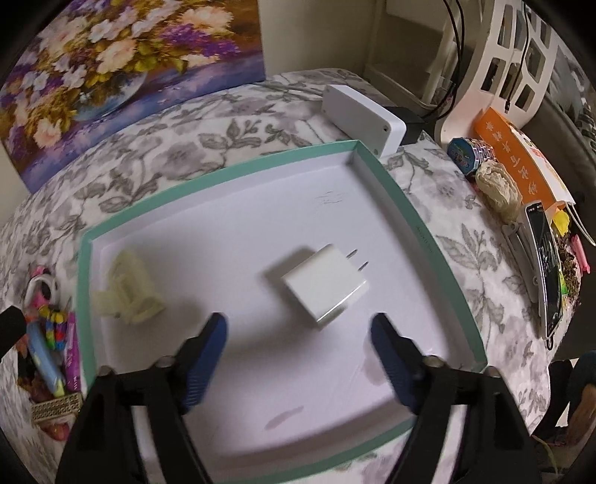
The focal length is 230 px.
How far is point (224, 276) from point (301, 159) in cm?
12.4

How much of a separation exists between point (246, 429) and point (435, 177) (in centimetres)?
31.1

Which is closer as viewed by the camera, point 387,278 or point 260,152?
point 387,278

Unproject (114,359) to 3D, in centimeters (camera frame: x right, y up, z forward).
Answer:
(-15.6, -8.9, 13.4)

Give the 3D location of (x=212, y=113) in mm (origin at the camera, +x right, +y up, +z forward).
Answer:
(-122, 206, 268)

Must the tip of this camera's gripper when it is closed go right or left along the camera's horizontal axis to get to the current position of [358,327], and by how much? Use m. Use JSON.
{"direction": "right", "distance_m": 0.043}

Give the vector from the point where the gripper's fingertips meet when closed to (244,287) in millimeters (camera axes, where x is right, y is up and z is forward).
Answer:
(-40, 13, 36)

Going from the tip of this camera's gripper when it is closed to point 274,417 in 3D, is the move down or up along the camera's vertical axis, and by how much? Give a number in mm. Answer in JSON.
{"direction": "down", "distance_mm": 74}

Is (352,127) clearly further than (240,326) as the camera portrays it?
Yes

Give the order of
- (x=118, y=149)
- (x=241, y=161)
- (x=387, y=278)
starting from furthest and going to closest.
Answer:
(x=118, y=149), (x=241, y=161), (x=387, y=278)

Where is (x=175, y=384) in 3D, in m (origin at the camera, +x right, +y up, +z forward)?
(-0.043, -0.045, 0.063)

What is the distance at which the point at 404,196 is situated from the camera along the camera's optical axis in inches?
6.73

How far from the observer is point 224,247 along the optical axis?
0.586 feet

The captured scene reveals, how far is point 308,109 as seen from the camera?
27.0cm

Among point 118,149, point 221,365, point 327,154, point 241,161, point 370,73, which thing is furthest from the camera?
point 370,73

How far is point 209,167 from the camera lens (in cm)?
22.0

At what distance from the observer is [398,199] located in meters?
0.179

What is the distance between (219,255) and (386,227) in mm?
143

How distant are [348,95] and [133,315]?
0.303m

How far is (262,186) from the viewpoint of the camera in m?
0.205

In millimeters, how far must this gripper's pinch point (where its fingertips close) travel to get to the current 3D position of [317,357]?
39

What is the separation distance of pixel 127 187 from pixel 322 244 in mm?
239

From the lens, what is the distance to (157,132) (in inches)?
9.89

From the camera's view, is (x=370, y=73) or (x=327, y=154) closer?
(x=327, y=154)

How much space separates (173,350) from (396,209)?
0.216 metres

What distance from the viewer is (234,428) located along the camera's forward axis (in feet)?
0.400

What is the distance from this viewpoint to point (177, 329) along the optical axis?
0.150 m
